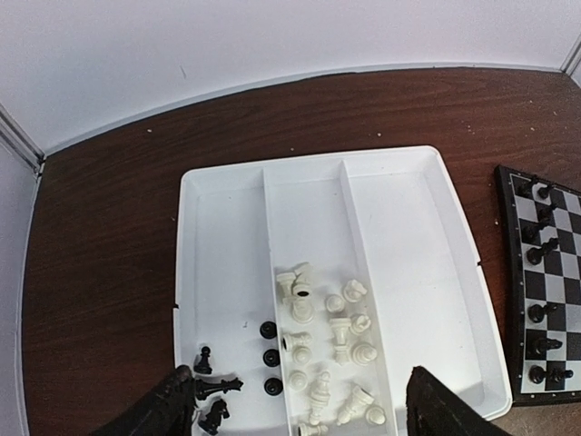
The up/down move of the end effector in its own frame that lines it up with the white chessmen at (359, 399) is 5.1 inches down.
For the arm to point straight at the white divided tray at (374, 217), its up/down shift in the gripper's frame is 1.2 inches down.
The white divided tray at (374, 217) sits 9.3 inches from the gripper's fingertips.
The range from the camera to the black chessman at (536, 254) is 10.3 inches.
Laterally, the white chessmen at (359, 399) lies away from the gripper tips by 1.9 inches right.
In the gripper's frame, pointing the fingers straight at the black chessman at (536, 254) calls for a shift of 10.0 inches right and 1.9 inches down.
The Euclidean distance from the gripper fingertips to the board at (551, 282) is 12.5 inches.
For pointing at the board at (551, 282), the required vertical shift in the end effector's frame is down.
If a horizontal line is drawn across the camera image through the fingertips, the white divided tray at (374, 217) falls above it.
